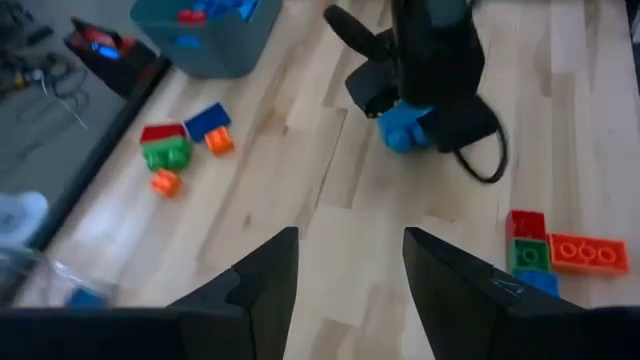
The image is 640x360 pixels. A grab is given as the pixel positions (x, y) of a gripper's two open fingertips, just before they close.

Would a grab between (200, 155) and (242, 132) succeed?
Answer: Yes

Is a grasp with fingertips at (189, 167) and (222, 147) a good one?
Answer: No

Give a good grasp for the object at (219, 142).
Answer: [[205, 152], [237, 135]]

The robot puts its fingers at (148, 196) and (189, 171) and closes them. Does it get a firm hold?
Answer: Yes

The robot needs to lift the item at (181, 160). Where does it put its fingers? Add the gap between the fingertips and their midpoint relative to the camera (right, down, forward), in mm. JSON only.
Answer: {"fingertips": [[147, 178], [195, 163]], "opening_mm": 76, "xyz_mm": [-223, -17, 473]}

